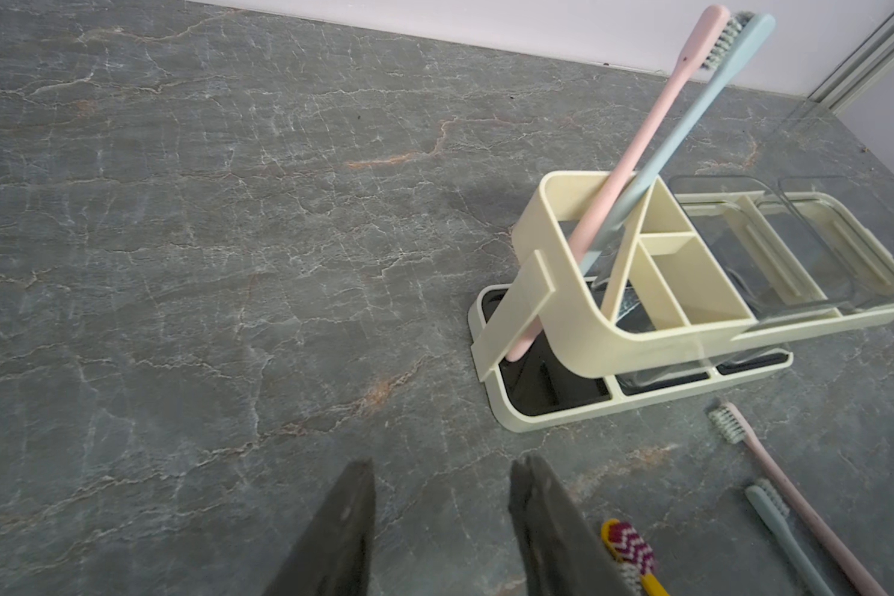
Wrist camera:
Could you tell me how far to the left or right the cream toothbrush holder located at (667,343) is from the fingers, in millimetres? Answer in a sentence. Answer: The lateral move that lines the hand up with the cream toothbrush holder located at (667,343) is 86 millimetres right.
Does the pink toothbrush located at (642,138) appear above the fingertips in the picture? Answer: Yes.
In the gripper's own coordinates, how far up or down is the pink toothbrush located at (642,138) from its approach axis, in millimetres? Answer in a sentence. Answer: The gripper's vertical error to the pink toothbrush located at (642,138), expressed in its own frame, is 49 millimetres up.
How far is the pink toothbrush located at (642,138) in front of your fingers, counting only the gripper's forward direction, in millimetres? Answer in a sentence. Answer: Along where the gripper points, the separation between its tips and the pink toothbrush located at (642,138) is 122 millimetres.
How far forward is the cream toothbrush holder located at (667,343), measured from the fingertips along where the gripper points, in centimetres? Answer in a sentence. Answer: Looking down the gripper's axis, the fingertips are behind the cream toothbrush holder located at (667,343) by 5.9 centimetres.
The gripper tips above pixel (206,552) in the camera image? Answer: Yes.
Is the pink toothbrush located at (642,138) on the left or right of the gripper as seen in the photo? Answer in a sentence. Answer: The side of the gripper that the pink toothbrush located at (642,138) is on is the right.
